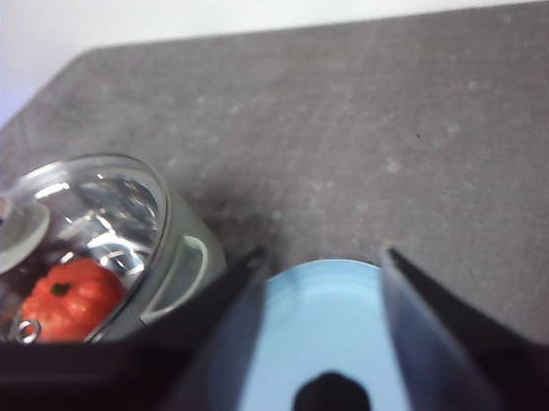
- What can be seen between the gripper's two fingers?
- A light blue, round-edged plate
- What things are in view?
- There is a grey pot with a clear lid, a red-orange pumpkin, a light blue round plate, a dark grey surface and the gripper's fingers.
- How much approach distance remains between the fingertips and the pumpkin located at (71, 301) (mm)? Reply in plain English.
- Something like 192 millimetres.
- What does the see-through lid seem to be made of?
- It seems to be made of clear glass.
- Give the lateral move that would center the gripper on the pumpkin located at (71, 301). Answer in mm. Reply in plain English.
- Just about 208 millimetres left.
